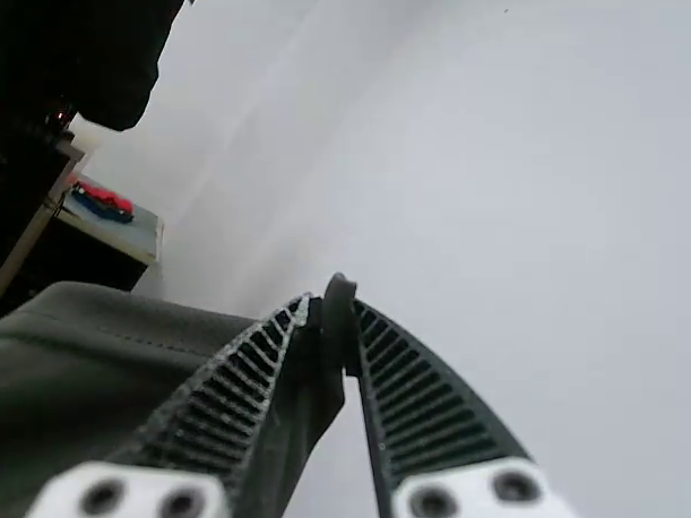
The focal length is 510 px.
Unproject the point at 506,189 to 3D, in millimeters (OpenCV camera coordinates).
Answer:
(219, -95, 699)

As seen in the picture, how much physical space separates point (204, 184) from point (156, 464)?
5.052ft

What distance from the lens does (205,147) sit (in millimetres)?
1497

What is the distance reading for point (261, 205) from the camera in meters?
1.256

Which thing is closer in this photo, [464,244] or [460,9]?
[464,244]

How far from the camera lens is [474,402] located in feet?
0.313

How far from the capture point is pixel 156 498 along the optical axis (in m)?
0.072

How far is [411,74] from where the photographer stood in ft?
3.332

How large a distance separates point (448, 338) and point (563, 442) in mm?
195

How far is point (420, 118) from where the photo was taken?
3.053 feet

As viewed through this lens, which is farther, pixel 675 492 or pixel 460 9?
pixel 460 9

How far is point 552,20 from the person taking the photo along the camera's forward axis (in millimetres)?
783

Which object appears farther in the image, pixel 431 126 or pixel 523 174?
pixel 431 126

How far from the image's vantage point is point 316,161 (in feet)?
3.763

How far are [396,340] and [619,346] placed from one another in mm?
462

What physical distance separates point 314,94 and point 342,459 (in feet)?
2.975

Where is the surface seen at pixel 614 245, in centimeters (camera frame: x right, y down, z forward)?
(28.6, -1.4, 54.7)

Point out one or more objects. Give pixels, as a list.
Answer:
- shirt (92,365)
